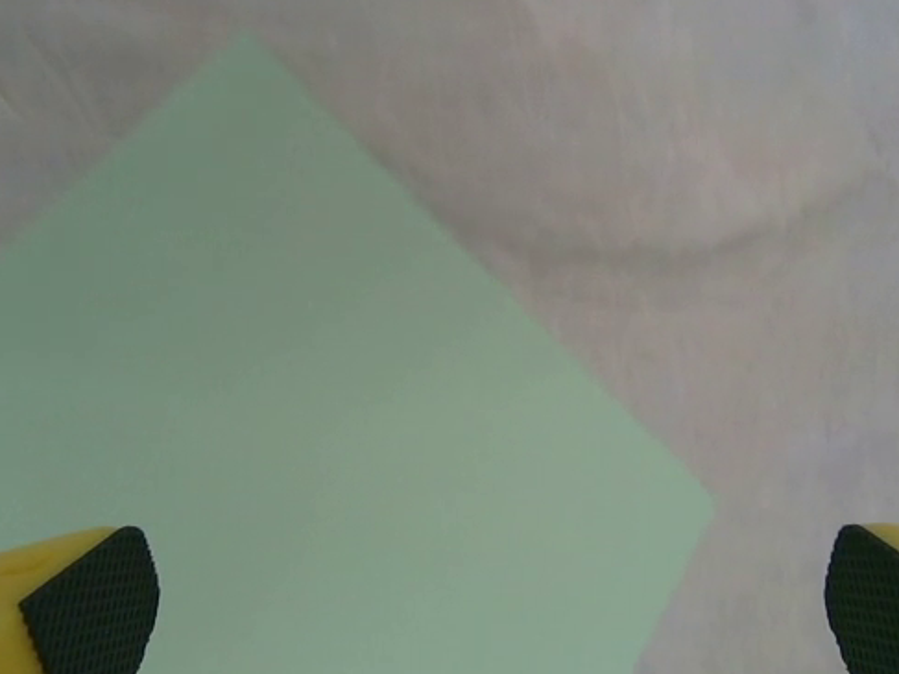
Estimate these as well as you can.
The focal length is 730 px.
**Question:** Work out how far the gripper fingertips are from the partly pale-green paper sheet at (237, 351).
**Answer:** 8.8 centimetres

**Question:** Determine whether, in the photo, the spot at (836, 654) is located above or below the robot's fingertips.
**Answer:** below

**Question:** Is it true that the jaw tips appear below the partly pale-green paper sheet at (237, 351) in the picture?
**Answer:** yes

